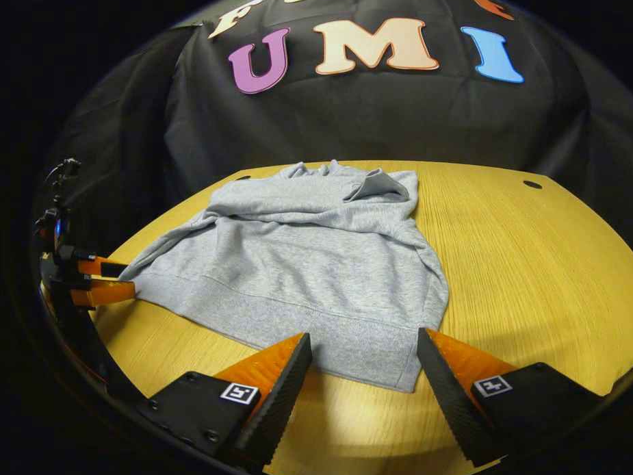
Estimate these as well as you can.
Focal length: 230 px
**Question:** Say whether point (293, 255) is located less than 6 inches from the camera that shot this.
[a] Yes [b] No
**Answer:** b

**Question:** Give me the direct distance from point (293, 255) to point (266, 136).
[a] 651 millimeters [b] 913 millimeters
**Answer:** a

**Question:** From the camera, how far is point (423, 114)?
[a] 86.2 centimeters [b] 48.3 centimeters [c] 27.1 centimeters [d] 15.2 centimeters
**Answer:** b

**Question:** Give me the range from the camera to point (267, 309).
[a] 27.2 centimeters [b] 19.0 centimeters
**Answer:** b

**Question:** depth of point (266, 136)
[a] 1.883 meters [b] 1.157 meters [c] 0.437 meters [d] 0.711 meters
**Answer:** d

